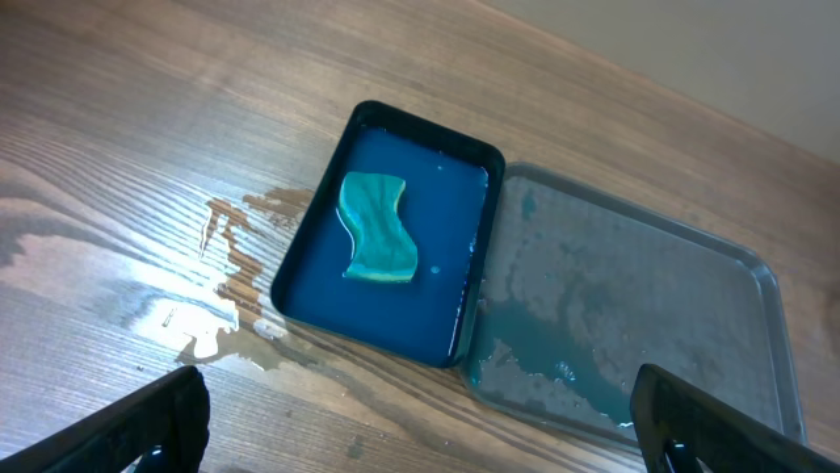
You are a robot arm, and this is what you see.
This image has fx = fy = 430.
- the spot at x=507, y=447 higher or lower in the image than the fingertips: lower
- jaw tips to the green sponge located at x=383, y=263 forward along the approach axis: 29.2cm
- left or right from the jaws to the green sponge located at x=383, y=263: left
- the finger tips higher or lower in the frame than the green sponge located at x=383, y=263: lower
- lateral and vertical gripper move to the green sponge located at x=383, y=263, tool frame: 3.6cm left / 13.4cm down
